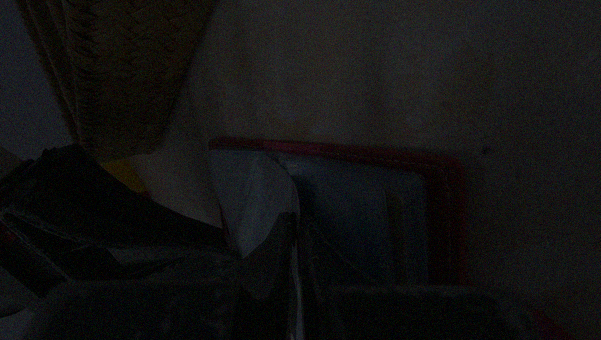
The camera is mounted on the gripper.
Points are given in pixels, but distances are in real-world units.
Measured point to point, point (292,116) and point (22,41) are 652 mm apart.
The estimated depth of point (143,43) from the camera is 161 mm.
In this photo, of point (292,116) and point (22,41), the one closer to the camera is point (292,116).
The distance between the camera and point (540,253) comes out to 82 mm.
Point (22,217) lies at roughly 150 mm from the camera.
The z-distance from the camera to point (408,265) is 108 mm.
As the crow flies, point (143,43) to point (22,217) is 99 mm.
